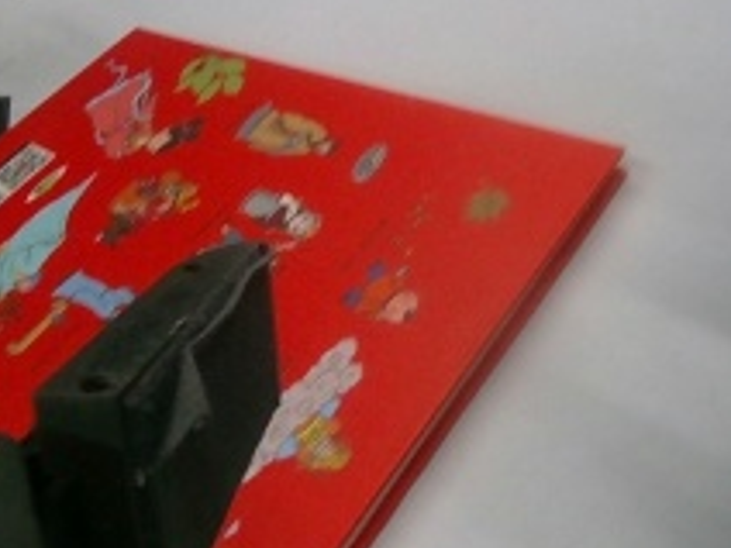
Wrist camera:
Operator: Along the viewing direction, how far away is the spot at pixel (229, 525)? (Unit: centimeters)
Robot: 17.5 centimetres
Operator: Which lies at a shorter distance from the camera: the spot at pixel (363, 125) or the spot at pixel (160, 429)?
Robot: The spot at pixel (160, 429)
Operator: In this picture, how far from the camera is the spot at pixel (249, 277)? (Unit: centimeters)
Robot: 9.2 centimetres
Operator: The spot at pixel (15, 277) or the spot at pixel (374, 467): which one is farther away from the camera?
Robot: The spot at pixel (15, 277)
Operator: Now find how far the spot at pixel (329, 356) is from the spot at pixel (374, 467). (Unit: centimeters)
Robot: 3.4 centimetres
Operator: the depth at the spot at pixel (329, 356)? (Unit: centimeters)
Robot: 19.1 centimetres
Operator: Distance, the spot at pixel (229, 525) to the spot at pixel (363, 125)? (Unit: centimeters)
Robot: 12.6 centimetres
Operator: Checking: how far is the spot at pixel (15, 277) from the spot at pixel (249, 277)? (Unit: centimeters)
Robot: 19.7 centimetres
